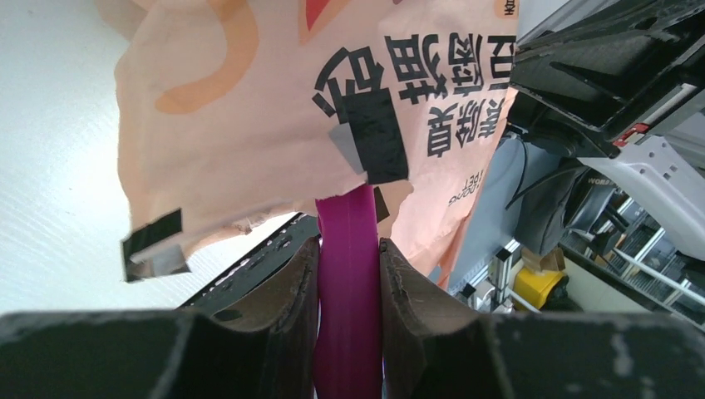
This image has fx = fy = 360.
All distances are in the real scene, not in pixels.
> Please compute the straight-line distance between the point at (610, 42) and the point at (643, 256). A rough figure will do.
Just about 174 inches.
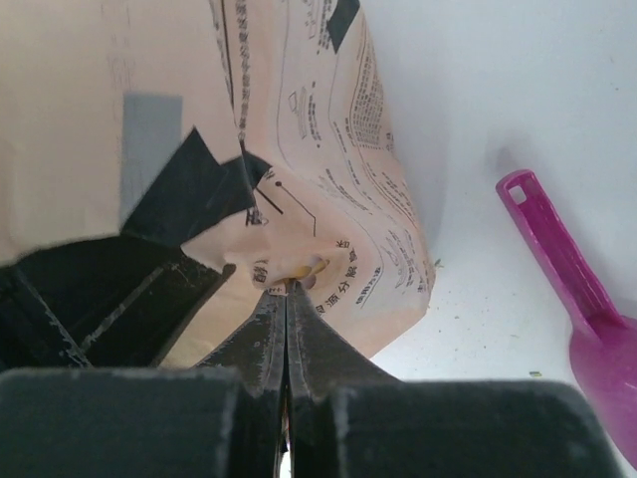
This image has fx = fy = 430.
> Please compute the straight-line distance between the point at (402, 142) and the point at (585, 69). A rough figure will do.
Just about 5 inches.
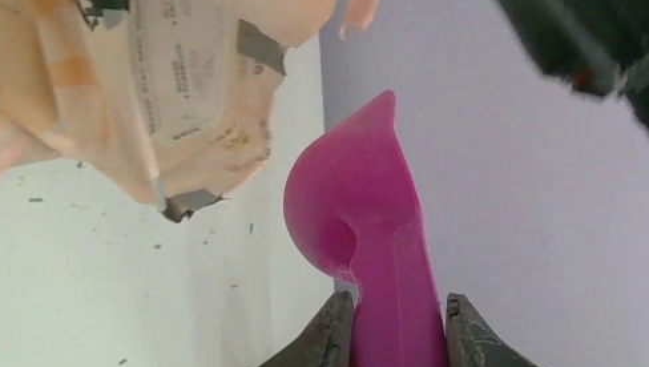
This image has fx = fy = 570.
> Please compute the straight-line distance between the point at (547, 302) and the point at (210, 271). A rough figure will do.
Just about 18 inches.
